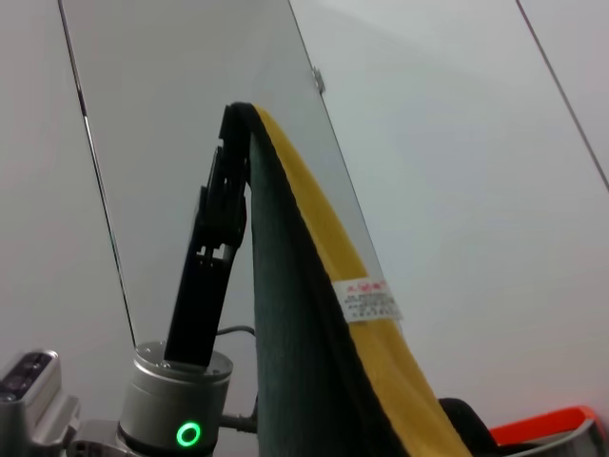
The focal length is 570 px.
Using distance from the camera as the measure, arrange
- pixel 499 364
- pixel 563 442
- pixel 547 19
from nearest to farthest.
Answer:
pixel 563 442 → pixel 547 19 → pixel 499 364

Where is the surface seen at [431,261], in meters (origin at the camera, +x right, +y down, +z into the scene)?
(0.186, 0.048, 0.890)

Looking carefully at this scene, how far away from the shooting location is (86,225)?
807 millimetres

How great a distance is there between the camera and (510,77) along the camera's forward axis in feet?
2.37

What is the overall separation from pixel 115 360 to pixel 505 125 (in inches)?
23.29

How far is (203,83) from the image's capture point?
3.126 feet

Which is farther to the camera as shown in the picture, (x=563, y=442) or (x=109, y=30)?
(x=109, y=30)

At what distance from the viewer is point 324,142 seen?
40.10 inches

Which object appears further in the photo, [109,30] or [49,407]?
[109,30]

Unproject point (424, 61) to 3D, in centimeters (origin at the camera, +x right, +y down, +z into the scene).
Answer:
(16.4, -24.3, 83.6)

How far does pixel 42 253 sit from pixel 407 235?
1.754 feet

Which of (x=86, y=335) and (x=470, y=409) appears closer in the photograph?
(x=470, y=409)

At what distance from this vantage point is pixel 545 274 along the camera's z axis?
28.28 inches

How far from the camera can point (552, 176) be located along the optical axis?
27.33 inches

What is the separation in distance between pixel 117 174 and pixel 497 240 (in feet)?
1.79

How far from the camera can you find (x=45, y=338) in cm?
73.9

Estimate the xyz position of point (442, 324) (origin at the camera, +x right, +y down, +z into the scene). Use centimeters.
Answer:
(20.3, 14.5, 88.8)

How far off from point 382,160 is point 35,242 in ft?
1.74

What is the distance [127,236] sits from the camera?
826 millimetres

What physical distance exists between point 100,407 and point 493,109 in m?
0.63

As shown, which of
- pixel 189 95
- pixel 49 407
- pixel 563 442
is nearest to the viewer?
pixel 49 407

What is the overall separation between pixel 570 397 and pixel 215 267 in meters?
0.56

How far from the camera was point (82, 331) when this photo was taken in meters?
0.76
